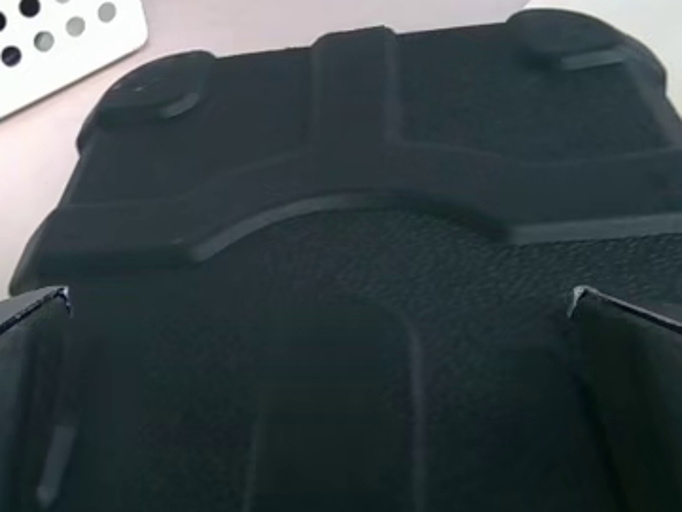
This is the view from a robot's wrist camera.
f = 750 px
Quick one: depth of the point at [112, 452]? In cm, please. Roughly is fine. about 10cm
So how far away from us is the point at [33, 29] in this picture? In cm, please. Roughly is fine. about 27cm
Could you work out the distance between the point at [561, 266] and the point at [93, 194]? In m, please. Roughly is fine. about 0.09m
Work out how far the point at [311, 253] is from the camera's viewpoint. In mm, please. about 118mm
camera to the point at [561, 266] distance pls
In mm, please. about 110mm
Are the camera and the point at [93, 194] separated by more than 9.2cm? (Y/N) Y
